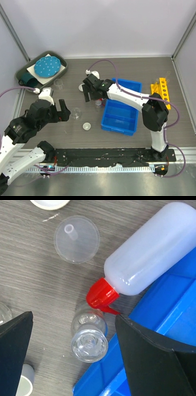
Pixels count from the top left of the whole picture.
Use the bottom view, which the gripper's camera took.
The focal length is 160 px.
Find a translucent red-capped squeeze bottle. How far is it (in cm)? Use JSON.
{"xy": [153, 253], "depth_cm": 17.1}
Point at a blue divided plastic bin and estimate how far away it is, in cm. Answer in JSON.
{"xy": [186, 325], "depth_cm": 23.9}
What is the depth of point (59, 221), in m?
0.218
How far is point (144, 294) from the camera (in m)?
0.229
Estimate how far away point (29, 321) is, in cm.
14.1
